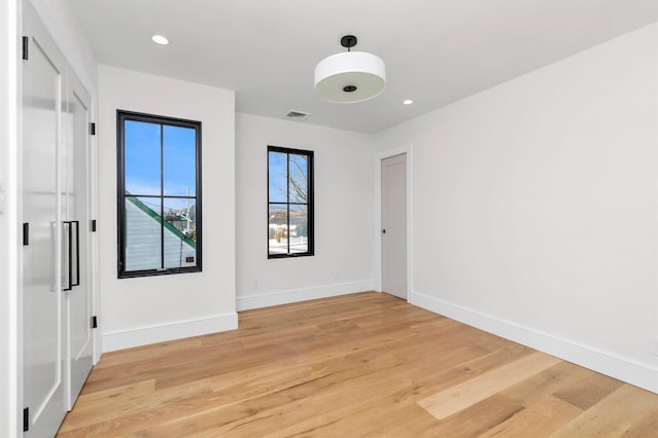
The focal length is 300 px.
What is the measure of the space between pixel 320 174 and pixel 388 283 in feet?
7.04

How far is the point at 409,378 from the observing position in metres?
2.40

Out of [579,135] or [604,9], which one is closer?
[604,9]

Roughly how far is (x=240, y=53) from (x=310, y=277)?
3199mm

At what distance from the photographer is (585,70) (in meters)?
2.64

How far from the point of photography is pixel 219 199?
11.1 ft

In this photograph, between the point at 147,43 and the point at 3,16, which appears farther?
the point at 147,43

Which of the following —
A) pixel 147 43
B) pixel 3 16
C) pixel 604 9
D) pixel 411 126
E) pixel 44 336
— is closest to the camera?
pixel 3 16

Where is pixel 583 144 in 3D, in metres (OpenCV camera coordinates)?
(2.25, -0.66, 2.66)

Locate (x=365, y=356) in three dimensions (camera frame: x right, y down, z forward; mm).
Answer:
(336, 1284, 2798)

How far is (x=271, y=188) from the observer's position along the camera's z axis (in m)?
4.49

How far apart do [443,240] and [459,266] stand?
1.35 feet

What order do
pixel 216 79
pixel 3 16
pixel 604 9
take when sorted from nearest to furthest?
pixel 3 16
pixel 604 9
pixel 216 79

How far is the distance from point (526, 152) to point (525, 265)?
3.83 feet

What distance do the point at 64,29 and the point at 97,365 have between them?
2.62 m

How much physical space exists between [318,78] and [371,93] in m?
0.46

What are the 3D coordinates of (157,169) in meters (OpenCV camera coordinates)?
(-1.81, -0.53, 3.14)

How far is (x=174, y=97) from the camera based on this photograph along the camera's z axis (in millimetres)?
3180

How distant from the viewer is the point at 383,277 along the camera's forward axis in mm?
5164

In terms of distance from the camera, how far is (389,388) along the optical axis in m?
2.27

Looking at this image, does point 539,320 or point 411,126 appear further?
point 411,126

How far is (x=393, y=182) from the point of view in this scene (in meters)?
4.88

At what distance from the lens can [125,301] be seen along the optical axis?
9.70ft
